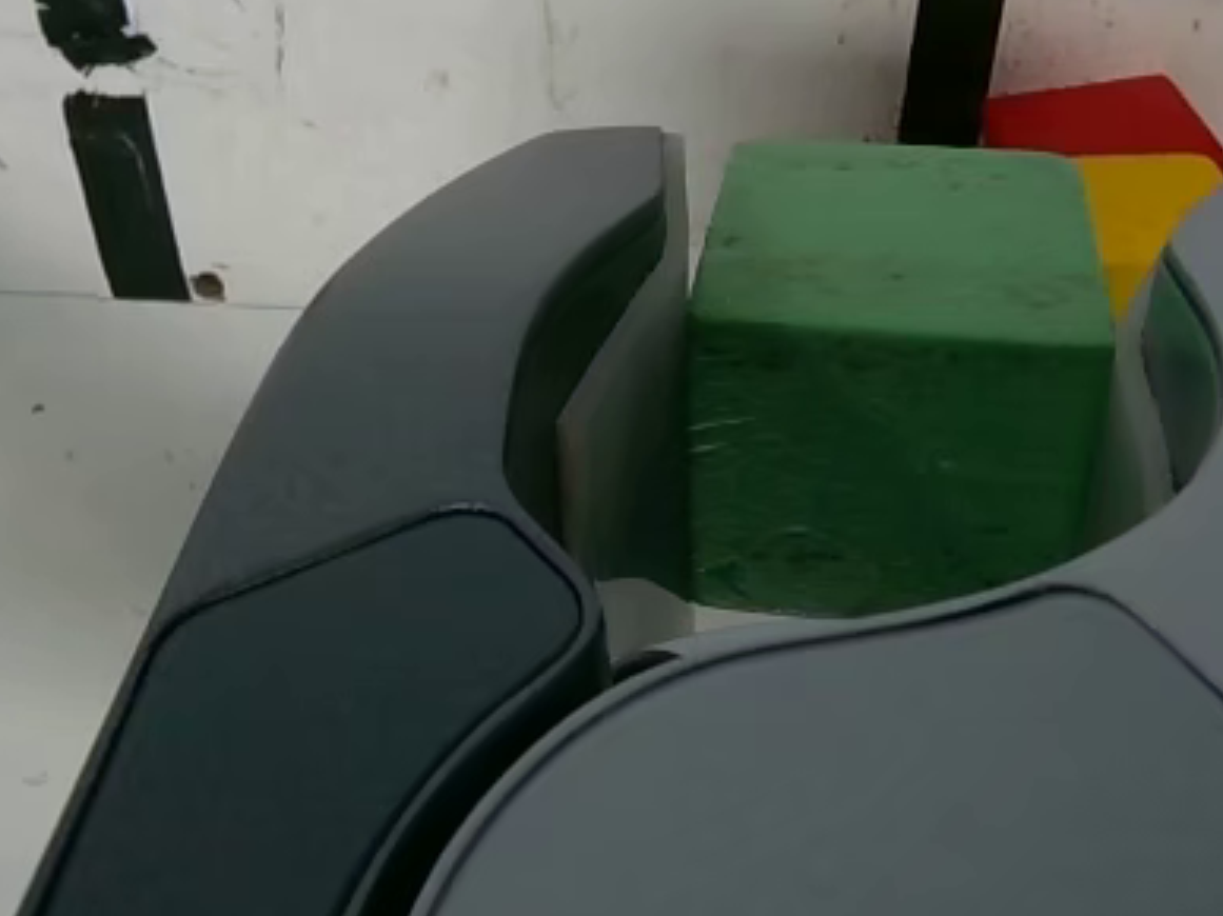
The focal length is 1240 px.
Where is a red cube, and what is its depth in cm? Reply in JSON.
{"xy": [1091, 118], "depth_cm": 25.8}
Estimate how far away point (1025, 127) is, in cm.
26.0
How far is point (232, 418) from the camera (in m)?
0.330
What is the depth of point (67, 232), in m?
0.299
